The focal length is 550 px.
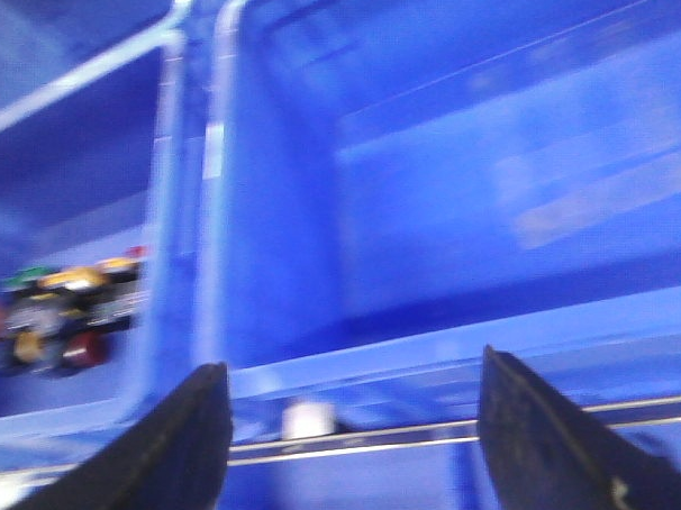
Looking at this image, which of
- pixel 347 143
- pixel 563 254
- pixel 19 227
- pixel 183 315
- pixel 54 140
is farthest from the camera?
pixel 19 227

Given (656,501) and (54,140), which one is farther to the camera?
(54,140)

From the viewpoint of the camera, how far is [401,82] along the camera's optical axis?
52.1 centimetres

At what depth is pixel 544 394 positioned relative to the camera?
0.093 metres

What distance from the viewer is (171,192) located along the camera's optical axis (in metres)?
0.393

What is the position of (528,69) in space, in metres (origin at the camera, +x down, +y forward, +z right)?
(-0.161, 0.479, 0.163)

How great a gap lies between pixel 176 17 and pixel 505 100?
0.294 m

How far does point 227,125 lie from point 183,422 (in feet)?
1.074

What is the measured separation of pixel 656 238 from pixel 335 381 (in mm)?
263

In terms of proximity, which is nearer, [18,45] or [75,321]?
[75,321]

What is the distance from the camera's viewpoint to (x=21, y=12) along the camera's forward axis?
823mm

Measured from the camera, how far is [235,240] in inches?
14.11

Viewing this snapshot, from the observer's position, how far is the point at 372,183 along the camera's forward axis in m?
0.517

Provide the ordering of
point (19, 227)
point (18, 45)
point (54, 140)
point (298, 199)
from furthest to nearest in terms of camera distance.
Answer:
point (18, 45) → point (19, 227) → point (54, 140) → point (298, 199)

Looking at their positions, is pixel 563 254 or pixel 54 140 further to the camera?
pixel 54 140

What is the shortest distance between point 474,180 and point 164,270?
265 mm

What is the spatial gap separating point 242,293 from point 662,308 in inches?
9.09

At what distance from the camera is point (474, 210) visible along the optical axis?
462 millimetres

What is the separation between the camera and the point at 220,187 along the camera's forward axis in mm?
364

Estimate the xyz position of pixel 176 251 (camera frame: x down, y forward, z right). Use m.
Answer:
(-0.003, 0.381, -0.112)

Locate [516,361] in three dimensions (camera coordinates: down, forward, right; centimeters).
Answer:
(2.1, 10.9, 3.4)

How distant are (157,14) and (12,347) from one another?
515 millimetres

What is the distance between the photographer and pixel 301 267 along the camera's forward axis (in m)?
0.427
